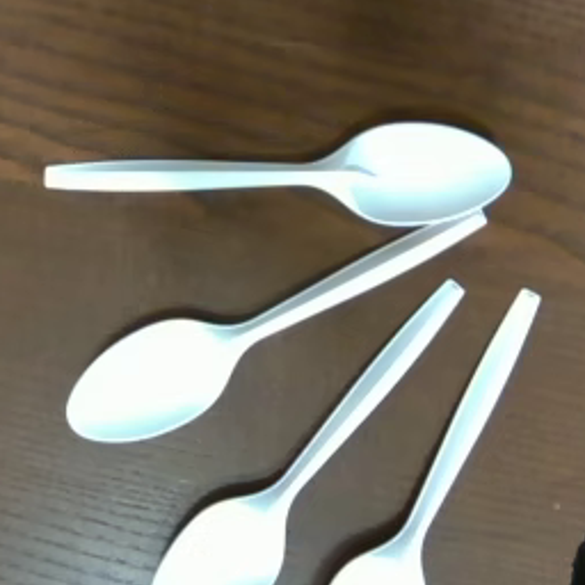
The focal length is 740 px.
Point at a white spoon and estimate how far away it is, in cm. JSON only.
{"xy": [419, 172], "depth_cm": 27.0}
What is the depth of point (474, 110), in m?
0.278
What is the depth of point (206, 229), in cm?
27.8
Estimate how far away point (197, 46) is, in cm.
28.0
